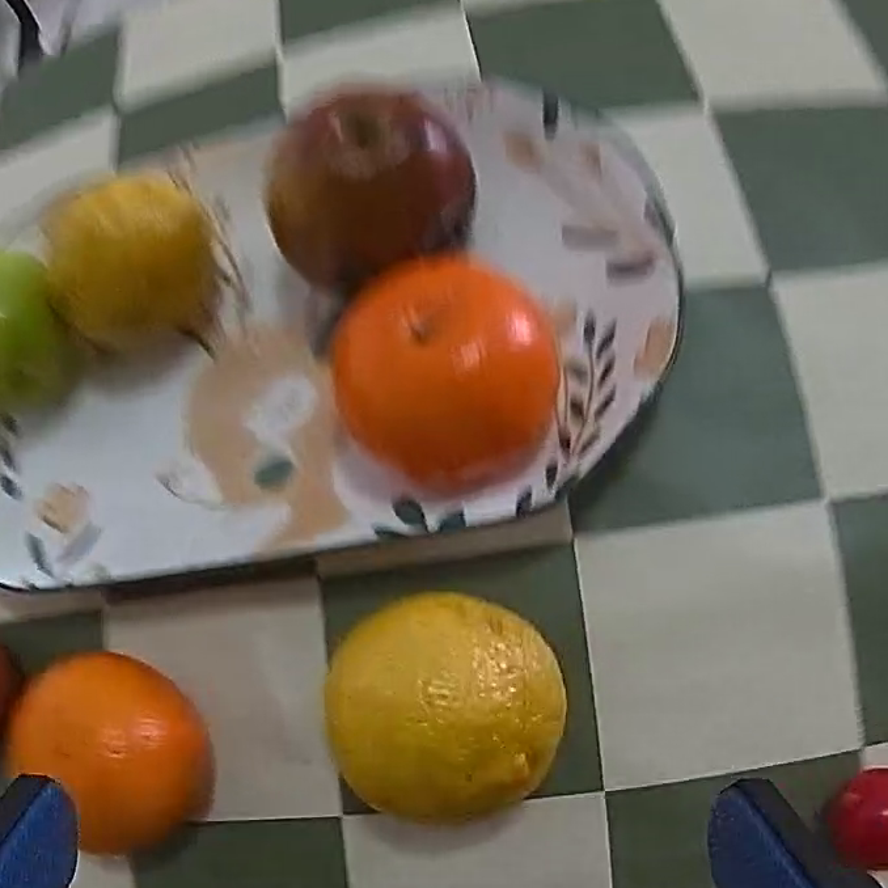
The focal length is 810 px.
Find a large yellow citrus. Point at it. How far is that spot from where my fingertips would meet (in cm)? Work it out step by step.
Where the fingertips would meet: pixel (396, 777), depth: about 12.9 cm
Large yellow citrus: pixel (443, 693), depth: about 18.2 cm
Forward = object depth - fingertip depth = 18.2 - 12.9 = 5.3 cm
Right of the fingertips: about 1.1 cm
Down from the fingertips: about -0.5 cm
Distance = sqrt(forward^2 + right^2 + down^2) = sqrt(5.3^2 + 1.1^2 + (-0.5)^2) = 5.4 cm
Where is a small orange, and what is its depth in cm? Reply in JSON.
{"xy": [101, 722], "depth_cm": 21.2}
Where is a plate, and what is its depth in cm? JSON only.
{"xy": [202, 451], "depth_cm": 25.9}
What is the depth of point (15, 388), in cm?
24.9
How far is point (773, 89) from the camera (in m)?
0.24
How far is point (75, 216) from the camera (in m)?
0.23
